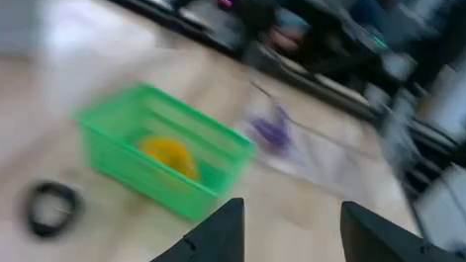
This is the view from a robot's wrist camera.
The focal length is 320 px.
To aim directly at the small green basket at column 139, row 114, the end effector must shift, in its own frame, down.
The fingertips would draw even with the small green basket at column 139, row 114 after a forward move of 28.9 cm.
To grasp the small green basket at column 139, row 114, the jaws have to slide left.
